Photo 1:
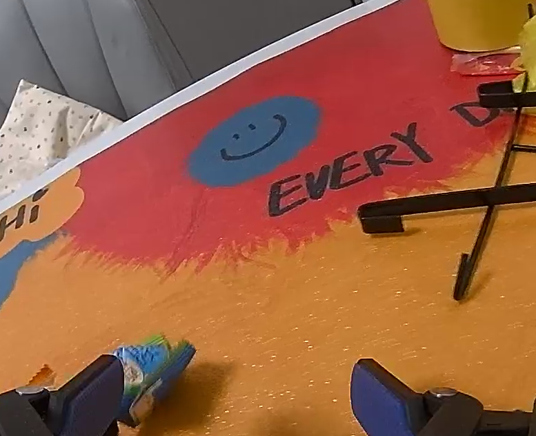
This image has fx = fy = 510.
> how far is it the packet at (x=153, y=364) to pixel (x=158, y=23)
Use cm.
173.4 cm.
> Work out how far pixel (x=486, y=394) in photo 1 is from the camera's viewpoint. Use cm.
16.0 cm.
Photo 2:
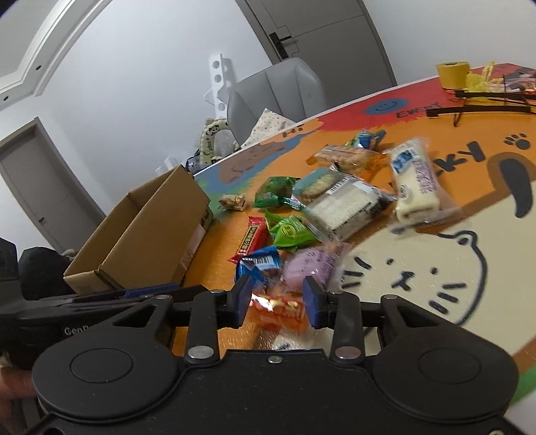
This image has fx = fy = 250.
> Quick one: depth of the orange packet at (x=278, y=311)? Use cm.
17.2 cm.
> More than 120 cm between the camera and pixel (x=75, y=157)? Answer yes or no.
Yes.
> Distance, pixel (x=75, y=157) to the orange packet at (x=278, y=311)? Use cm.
310.2 cm.
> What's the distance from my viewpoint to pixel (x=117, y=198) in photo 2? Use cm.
246.7 cm.
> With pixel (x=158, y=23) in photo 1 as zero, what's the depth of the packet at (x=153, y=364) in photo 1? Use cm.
-152.3 cm.
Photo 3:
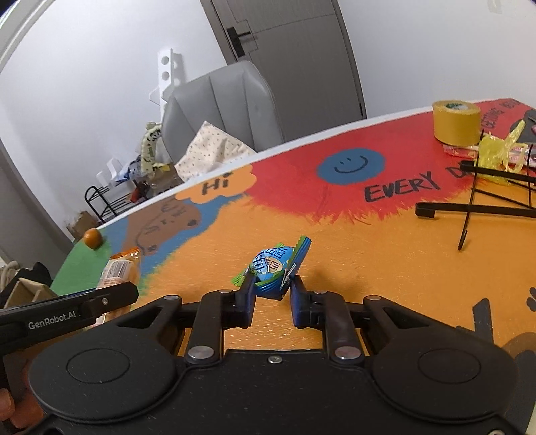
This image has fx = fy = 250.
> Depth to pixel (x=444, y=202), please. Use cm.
22.1 cm.
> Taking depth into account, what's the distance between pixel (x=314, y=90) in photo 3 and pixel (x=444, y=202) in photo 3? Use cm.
170.1 cm.
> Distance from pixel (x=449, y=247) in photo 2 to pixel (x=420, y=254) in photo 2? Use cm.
2.5 cm.
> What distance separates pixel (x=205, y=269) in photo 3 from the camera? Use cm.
27.0 cm.
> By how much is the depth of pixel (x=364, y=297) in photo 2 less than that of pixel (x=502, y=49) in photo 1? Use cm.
12.4 cm.
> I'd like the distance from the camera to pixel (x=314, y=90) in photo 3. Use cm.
164.3 cm.
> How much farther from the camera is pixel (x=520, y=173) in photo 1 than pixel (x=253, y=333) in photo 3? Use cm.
3.1 cm.
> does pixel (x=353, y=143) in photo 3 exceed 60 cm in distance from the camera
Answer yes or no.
No.
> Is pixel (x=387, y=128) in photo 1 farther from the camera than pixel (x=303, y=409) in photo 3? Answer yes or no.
Yes.
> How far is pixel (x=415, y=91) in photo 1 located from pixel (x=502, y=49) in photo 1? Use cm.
6.8 cm.
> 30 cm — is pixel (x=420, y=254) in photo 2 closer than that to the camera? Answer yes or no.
Yes.
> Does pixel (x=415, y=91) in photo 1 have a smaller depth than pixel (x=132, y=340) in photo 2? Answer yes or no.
No.
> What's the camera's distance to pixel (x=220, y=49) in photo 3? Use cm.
139.0 cm.
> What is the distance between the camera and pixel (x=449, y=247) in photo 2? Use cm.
16.2 cm.
